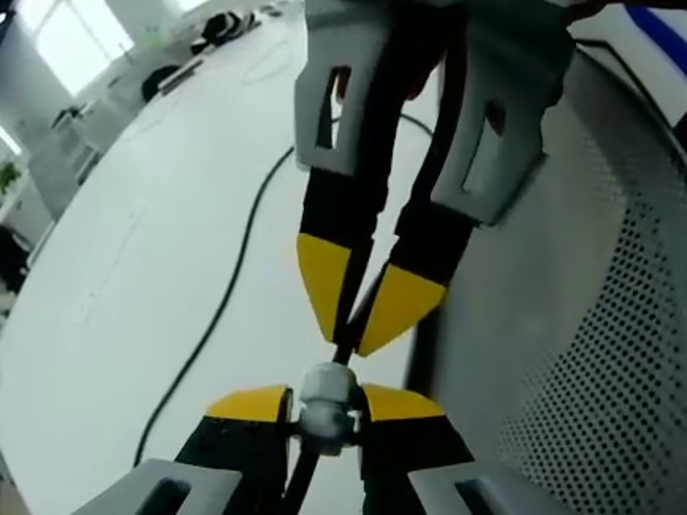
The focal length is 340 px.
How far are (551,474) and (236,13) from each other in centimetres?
170.0

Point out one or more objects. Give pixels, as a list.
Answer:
- mesh chair [603, 328]

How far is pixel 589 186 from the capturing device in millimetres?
309

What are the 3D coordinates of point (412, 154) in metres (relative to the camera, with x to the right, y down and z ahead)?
(0.093, -0.136, 0.428)

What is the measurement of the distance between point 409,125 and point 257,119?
1.118 feet

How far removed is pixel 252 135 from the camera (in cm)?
60.4

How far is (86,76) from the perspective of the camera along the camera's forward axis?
248.1cm

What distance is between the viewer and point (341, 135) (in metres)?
0.098

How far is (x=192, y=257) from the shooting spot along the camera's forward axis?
46.8 centimetres

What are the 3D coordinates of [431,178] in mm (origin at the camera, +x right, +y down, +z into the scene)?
(25, -22, 92)

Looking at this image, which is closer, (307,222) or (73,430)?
(307,222)

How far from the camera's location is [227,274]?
424mm

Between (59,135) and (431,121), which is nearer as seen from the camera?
(431,121)

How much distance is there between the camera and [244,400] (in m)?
0.094

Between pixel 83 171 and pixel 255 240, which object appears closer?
pixel 255 240

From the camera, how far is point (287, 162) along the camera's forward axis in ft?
1.681

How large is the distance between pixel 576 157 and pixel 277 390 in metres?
0.423

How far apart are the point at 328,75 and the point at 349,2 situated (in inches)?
0.97
